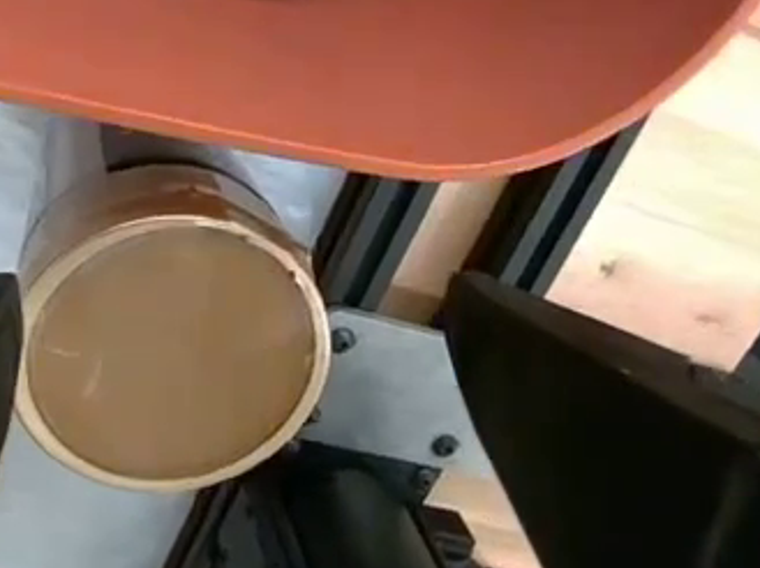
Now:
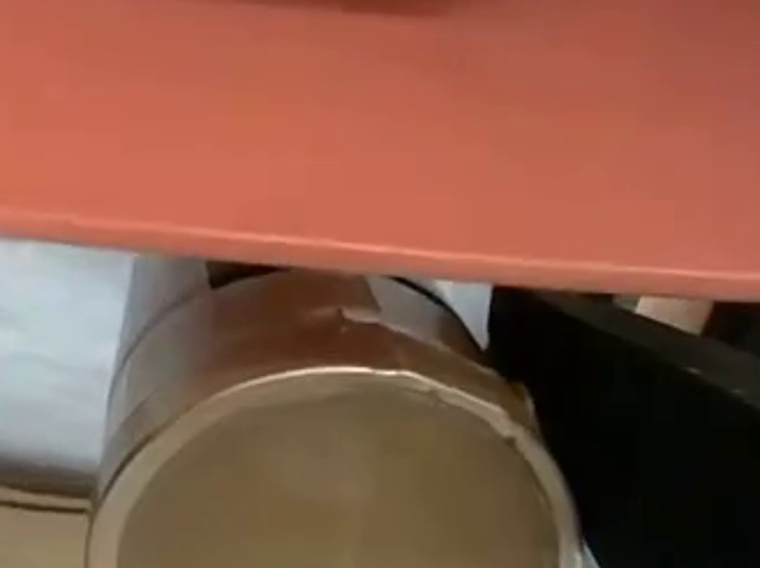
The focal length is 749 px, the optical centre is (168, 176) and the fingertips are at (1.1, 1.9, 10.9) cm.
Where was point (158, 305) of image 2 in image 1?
[66, 182]
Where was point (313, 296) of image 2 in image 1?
[176, 177]
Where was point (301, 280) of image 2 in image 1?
[169, 169]
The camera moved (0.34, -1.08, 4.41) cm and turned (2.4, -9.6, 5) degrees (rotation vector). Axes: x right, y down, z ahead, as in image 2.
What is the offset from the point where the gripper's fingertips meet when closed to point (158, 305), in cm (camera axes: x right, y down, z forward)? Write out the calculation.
In image 1: (66, 182)
Lens distortion: small
Corrected for the turn = (66, 182) rotated by (-2.4, 9.6, -5) degrees = (194, 217)
Parallax in y = 217 - 305 = -88 px
Pixels from centre = 217 - 176 = 41 px
Depth = (focal length × move down - pixels from centre × move ahead) / parallax = (749 × (-1.08) - 41 × 4.41) / (-88) = (-808.92 - 180.81) / (-88) = -989.73 / (-88) = 11.2 cm
Right of the camera = (x - centre x) × depth / focal length = (158 - 168) × 11.2 / 749 = -0.1 cm
Down from the camera = (y - centre y) × depth / focal length = (305 - 176) × 11.2 / 749 = 1.9 cm
From the fingertips = (right, down, depth) - fingertips = (-0.1, 1.9, 11.2) - (1.1, 1.9, 10.9) = (-1.2, 0.0, 0.3) cm
Would closing now pinch that exact spot? yes
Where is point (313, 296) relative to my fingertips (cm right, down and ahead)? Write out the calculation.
In image 1: (176, 177)
Lens distortion: small
Corrected for the turn = (176, 177) rotated by (-2.4, 9.6, -5) degrees = (304, 202)
Parallax in y = 202 - 296 = -94 px
Pixels from centre = 202 - 176 = 26 px
Depth = (focal length × move down - pixels from centre × move ahead) / parallax = (749 × (-1.08) - 26 × 4.41) / (-94) = (-808.92 - 114.66) / (-94) = -923.58 / (-94) = 9.8 cm
Right of the camera = (x - centre x) × depth / focal length = (313 - 168) × 9.8 / 749 = 1.9 cm
Down from the camera = (y - centre y) × depth / focal length = (296 - 176) × 9.8 / 749 = 1.6 cm
From the fingertips = (right, down, depth) - fingertips = (1.9, 1.6, 9.8) - (1.1, 1.9, 10.9) = (0.8, -0.3, -1.1) cm
Would closing now pinch that exact spot? yes
